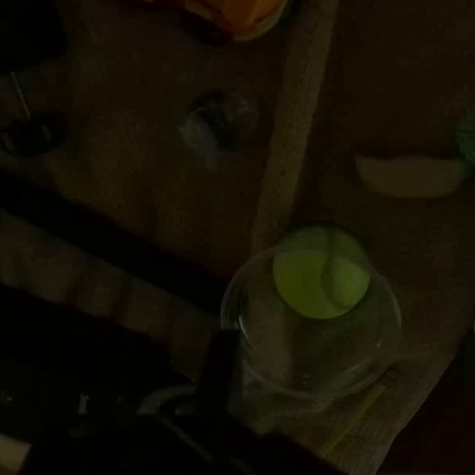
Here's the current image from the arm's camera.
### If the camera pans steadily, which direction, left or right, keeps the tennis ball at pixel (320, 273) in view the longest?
right

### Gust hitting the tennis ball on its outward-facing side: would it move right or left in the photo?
left

